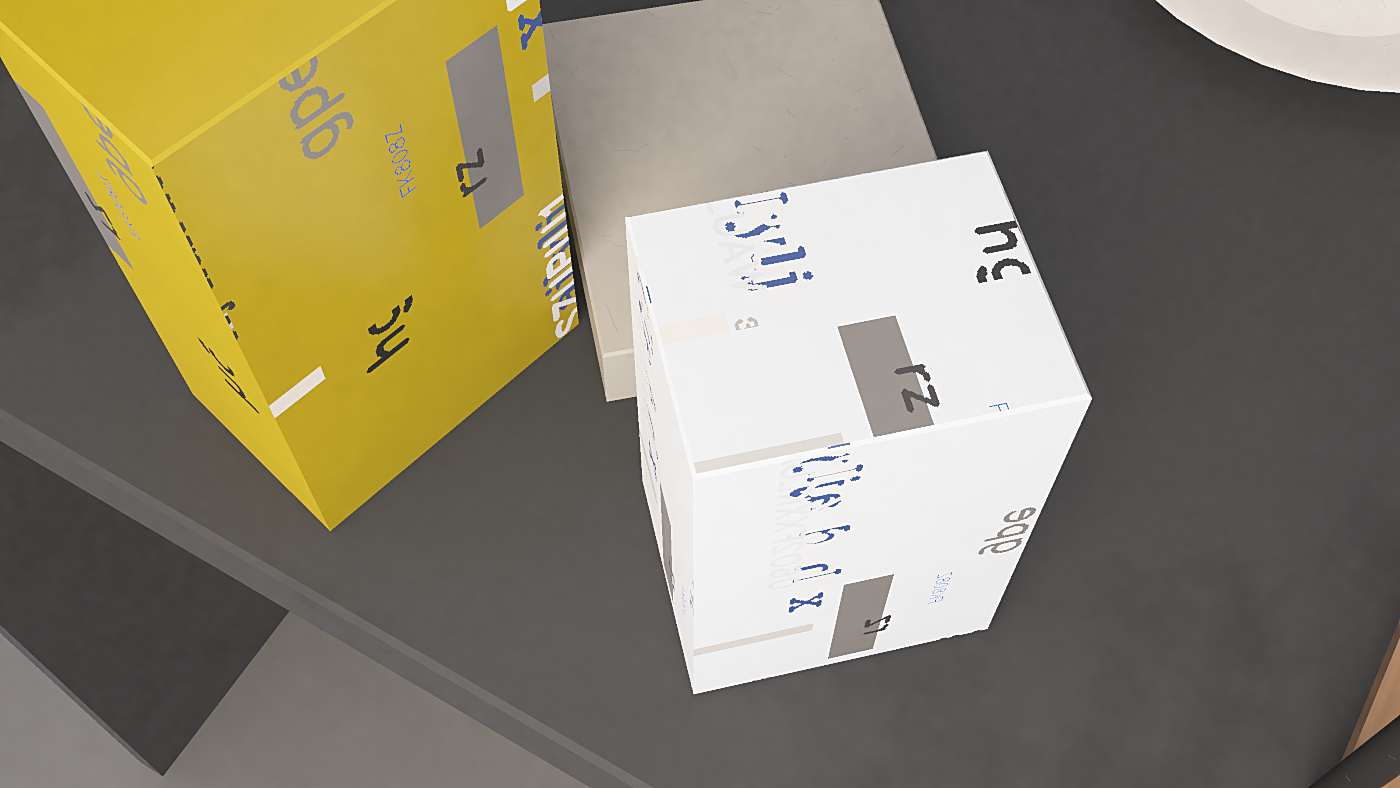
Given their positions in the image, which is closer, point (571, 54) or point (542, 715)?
point (542, 715)

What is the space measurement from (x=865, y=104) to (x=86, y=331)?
9.39 inches

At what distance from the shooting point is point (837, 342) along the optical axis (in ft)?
0.961

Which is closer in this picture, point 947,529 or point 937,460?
point 937,460

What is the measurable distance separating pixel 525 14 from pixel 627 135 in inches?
4.63

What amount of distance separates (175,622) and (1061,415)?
2.602 ft

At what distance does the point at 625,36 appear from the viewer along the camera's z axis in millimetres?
462

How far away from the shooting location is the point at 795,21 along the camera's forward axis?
466 mm

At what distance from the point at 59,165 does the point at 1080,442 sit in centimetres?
32.2

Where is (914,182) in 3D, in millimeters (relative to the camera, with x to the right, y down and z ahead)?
(45, -44, 313)

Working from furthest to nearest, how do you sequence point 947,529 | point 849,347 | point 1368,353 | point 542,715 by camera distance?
point 1368,353
point 542,715
point 947,529
point 849,347

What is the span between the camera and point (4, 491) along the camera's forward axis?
748 mm

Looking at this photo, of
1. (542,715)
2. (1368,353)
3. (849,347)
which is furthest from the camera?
(1368,353)

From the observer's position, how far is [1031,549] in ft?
1.323

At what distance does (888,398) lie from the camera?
287 millimetres

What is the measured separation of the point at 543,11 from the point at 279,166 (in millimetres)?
223

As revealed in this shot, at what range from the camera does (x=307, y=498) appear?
39.6 cm

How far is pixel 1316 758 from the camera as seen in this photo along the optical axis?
1.229 feet

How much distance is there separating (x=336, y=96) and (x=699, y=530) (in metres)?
0.112

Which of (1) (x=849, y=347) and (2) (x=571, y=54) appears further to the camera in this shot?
(2) (x=571, y=54)

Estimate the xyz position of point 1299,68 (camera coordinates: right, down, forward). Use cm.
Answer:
(18.6, -10.1, 46.5)

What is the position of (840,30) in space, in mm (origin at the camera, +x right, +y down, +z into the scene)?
(43, -112, 464)

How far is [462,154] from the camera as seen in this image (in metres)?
0.341
